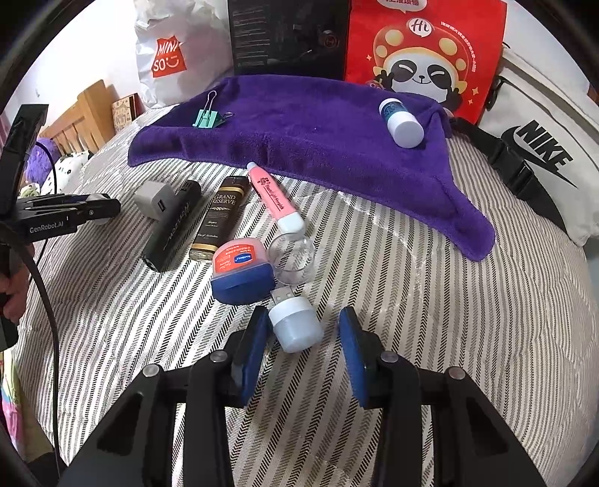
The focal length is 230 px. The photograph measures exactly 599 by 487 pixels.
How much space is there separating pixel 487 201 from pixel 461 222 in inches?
3.98

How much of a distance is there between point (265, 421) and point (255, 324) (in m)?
0.054

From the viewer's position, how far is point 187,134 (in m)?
0.186

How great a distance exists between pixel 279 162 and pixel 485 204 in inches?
8.23

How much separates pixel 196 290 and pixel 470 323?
18.0 centimetres

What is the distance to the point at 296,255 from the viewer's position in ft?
0.487

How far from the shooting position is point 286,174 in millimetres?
187

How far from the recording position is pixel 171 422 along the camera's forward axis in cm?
5.3

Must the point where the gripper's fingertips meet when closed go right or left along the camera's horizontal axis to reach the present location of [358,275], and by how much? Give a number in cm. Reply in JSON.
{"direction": "right", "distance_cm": 3.2}

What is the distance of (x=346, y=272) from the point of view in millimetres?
142

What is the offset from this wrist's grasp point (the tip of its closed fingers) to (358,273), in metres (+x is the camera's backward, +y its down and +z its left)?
(-0.012, -0.025, -0.033)

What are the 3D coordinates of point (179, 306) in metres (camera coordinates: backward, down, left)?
(-0.128, 0.033, 0.079)

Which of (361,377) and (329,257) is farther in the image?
(329,257)

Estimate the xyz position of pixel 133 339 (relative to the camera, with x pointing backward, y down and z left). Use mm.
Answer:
(-113, 55, 112)

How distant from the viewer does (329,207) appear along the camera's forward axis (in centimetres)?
17.1

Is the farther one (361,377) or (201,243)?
(201,243)

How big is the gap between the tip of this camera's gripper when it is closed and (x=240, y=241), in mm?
59

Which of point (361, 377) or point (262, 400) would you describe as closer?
point (361, 377)

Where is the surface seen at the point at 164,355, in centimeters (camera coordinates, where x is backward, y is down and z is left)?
(-10.9, 6.0, 8.3)

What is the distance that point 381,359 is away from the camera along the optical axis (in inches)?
2.83

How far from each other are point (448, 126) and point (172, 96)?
494mm

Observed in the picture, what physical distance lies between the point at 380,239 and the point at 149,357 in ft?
0.566

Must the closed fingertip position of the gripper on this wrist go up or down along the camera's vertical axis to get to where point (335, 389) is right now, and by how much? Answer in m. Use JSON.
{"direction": "down", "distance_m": 0.033}

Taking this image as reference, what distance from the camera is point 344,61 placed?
0.268 m

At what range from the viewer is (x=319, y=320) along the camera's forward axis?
0.410 ft

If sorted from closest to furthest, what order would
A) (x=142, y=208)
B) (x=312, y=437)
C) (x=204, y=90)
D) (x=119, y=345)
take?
(x=312, y=437)
(x=119, y=345)
(x=142, y=208)
(x=204, y=90)

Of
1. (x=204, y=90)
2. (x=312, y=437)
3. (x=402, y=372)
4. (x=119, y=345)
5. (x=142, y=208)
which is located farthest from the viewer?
(x=204, y=90)
